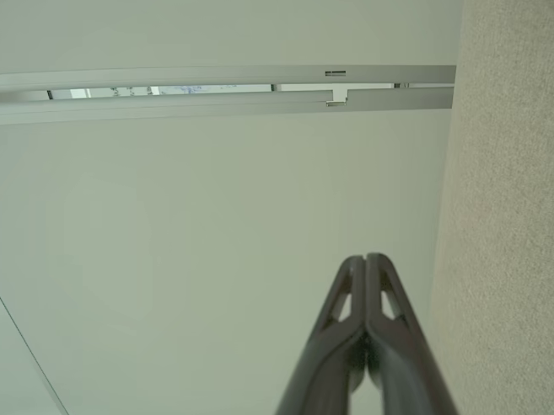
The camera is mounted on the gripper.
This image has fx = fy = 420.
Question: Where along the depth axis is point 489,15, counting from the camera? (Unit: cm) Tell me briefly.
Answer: The camera is 30.0cm from point 489,15.

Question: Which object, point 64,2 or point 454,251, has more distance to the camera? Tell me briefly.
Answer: point 64,2

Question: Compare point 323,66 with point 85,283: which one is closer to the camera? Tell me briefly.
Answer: Should be point 323,66.

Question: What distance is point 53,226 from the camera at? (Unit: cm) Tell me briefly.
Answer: I'd say 90.5cm.

